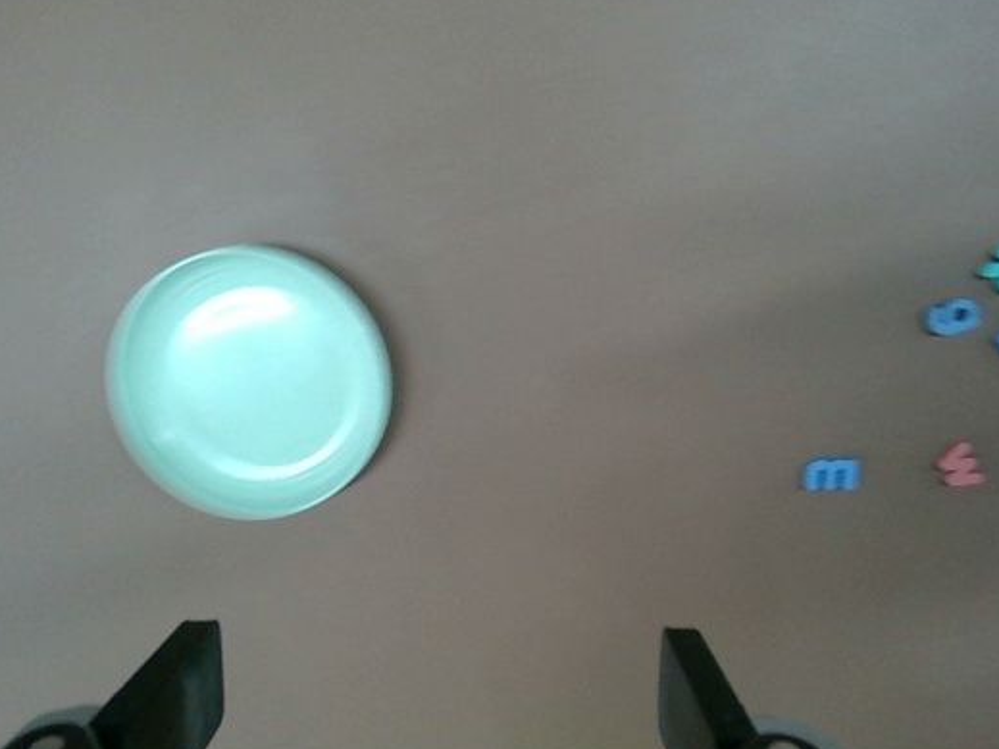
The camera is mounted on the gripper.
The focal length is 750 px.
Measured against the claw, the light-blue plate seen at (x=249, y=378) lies left.
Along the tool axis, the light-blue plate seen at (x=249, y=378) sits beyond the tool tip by 39.6 cm.
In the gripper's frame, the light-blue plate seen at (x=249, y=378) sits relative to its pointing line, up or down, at 3.0 cm up.
